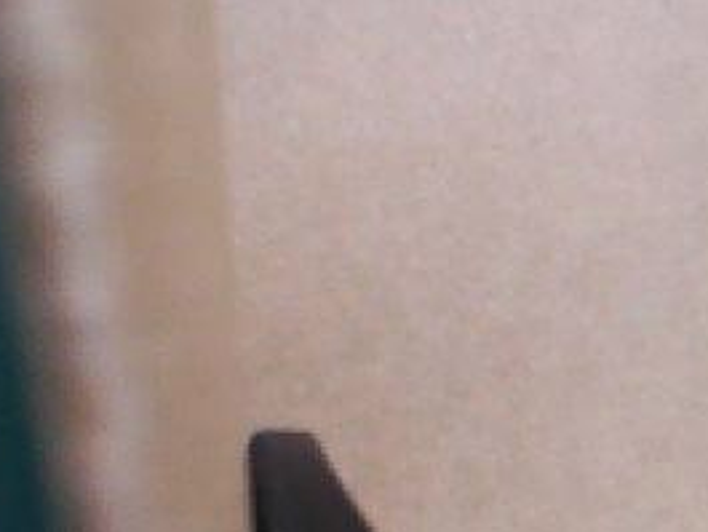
Question: Determine whether the surface at <693, 260> is positioned at a distance of less than 0.42 m from the camera.
Answer: yep

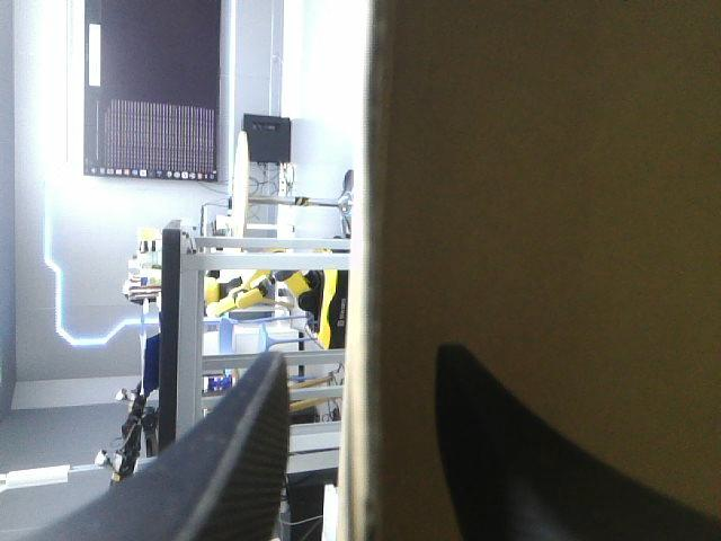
Question: Determine whether the surface at <39, 256> is positioned at a distance of less than 8 m from the camera.
Answer: yep

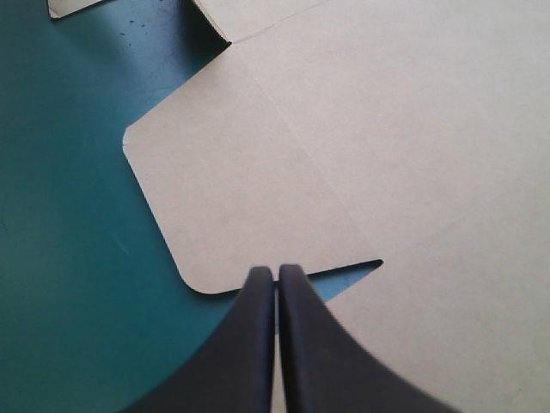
Question: Determine whether the surface at <484, 312> is positioned at a distance of less than 0.1 m from the camera.
Answer: nope

